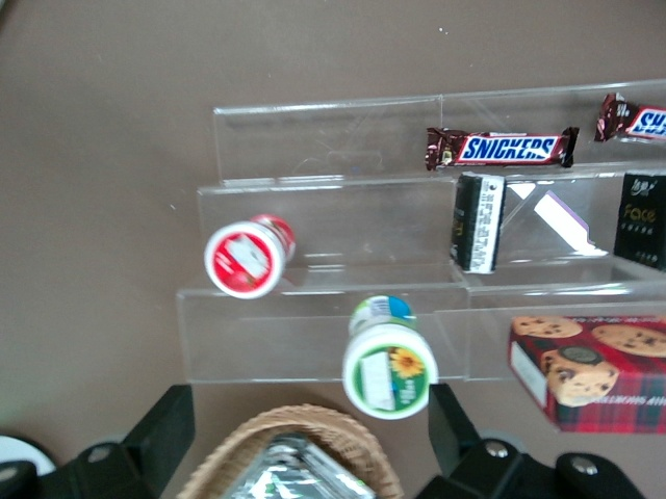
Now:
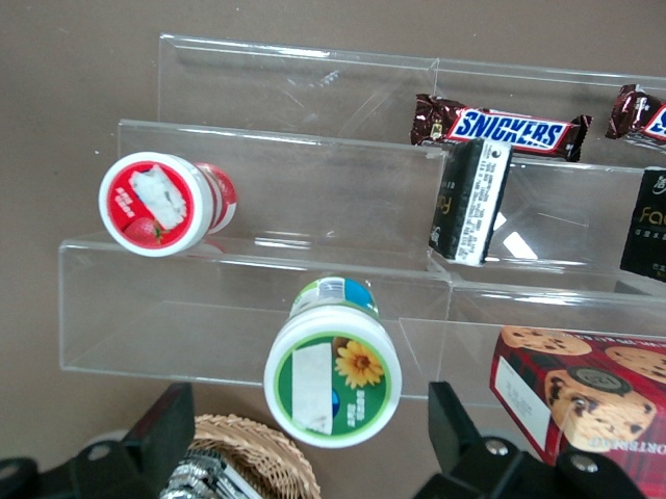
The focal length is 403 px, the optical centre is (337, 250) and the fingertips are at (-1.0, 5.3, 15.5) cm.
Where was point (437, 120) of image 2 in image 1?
[446, 147]
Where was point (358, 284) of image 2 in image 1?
[398, 299]
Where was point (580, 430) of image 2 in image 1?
[565, 393]
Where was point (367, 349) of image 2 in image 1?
[411, 353]
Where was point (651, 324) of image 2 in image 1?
[635, 303]
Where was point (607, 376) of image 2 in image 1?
[587, 352]
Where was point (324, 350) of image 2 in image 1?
[382, 356]
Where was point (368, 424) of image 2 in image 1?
[416, 402]
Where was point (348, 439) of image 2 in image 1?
[404, 412]
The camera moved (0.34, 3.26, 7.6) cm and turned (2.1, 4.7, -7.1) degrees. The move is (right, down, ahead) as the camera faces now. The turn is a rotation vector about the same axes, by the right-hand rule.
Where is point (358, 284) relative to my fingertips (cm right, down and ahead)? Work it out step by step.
Same point in image 1: (398, 299)
Lens distortion: small
Without the rotation = (398, 299) rotated by (-2.1, -4.7, 7.1) degrees = (357, 319)
Disparity in y = 319 - 284 = 35 px
Pixels from centre = 319 - 250 = 69 px
Depth = (focal length · move down - pixels from centre · move ahead) / disparity = (403 · 3.26 - 69 · 7.6) / 35 = (1313.78 - 524.4) / 35 = 789.38 / 35 = 22.6 cm
Right of the camera = (x - centre x) · depth / focal length = (358 - 337) · 22.6 / 403 = 1.2 cm
Down from the camera = (y - centre y) · depth / focal length = (284 - 250) · 22.6 / 403 = 1.9 cm
From the fingertips = (right, down, depth) - fingertips = (1.2, 1.9, 22.6) - (-1.0, 5.3, 15.5) = (2.2, -3.4, 7.1) cm
Would closing now pinch that exact spot? no
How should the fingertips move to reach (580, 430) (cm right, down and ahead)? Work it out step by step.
Same point in image 1: (565, 393)
Lens distortion: small
Without the rotation = (565, 393) rotated by (-2.1, -4.7, 7.1) degrees = (507, 428)
Disparity in x = 507 - 580 = -73 px
Pixels from centre = 507 - 337 = 170 px
Depth = (focal length · move right - pixels from centre · move ahead) / disparity = (403 · 0.34 - 170 · 7.6) / (-73) = (137.02 - 1292) / (-73) = -1154.98 / (-73) = 15.8 cm
Right of the camera ≈ 9.6 cm
Down from the camera ≈ 7.2 cm
From the fingertips = (right, down, depth) - fingertips = (9.6, 7.2, 15.8) - (-1.0, 5.3, 15.5) = (10.6, 1.9, 0.3) cm
Would closing now pinch that exact spot? no
